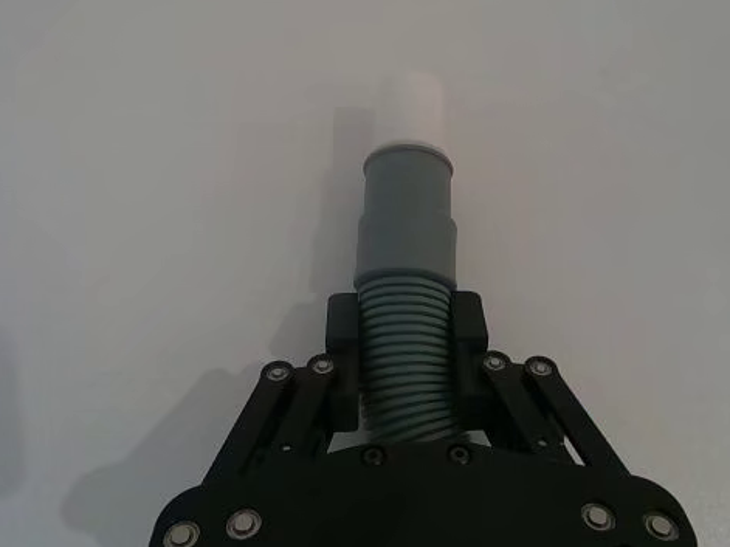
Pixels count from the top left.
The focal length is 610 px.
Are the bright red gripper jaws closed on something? The gripper jaws are black, not red, and they are closed on something.
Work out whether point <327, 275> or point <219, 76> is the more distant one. Point <219, 76>.
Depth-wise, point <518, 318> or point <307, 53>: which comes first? Point <518, 318>.
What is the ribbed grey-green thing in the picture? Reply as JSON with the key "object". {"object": "corrugated hose"}
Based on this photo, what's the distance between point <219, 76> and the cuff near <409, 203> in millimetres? 99 millimeters.
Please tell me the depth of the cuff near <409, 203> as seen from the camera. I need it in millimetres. 167 millimeters.
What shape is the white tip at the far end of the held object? It's roughly cylindrical, like a short tube.
